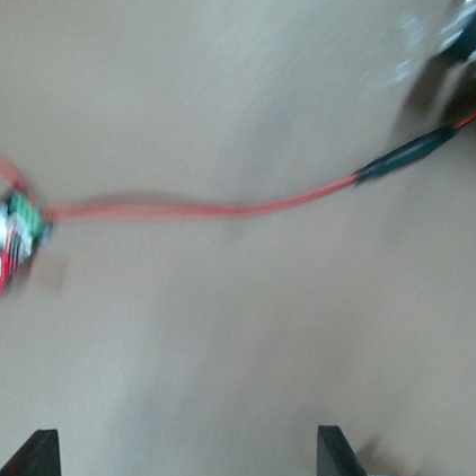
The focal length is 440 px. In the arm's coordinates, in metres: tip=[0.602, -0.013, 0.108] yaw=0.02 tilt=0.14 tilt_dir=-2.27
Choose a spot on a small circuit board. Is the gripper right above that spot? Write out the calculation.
Small circuit board: pixel (7, 238)
Spot straight below the gripper: (220, 333)
Error right in the picture ≈ -0.130 m
Error up in the picture ≈ 0.064 m
Picture right, in the arm's axes = (cos(yaw), sin(yaw)) = (cos(0.02), sin(0.02)) = (1.000, 0.020)
Picture up, in the arm's axes = (-sin(yaw), cos(yaw)) = (-0.020, 1.000)
Move = error right * picture right + error up * picture up = -0.130 * (1.000, 0.020) + 0.064 * (-0.020, 1.000) = (-0.131, 0.061) m
New position = tip + move = (0.602, -0.013) + (-0.131, 0.061) = (0.471, 0.048) m
Distance to move = sqrt((-0.131)^2 + 0.061^2) = 0.145 m
Lined up (within 0.02 m)? 0.145 >= 0.02, so no
